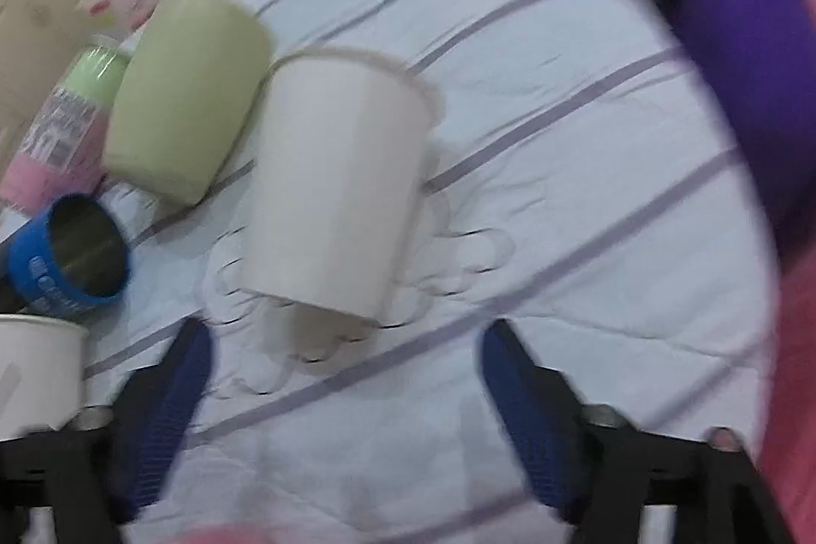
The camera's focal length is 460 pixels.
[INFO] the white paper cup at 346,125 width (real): 5.7 centimetres
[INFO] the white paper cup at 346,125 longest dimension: 8.5 centimetres
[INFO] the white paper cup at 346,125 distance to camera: 14.9 centimetres
